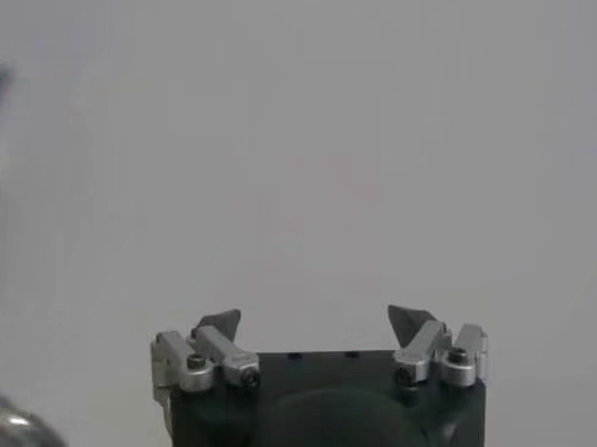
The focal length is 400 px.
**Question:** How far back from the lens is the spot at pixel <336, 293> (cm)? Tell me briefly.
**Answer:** Roughly 45.2 cm from the viewpoint.

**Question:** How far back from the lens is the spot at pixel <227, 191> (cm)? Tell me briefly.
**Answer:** Roughly 55.8 cm from the viewpoint.

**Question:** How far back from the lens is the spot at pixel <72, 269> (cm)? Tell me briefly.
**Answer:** Roughly 67.2 cm from the viewpoint.

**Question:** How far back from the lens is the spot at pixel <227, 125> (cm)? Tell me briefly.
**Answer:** Roughly 59.4 cm from the viewpoint.

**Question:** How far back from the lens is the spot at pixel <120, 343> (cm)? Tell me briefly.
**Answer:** Roughly 57.3 cm from the viewpoint.

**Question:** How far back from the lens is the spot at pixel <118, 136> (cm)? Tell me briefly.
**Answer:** Roughly 71.1 cm from the viewpoint.

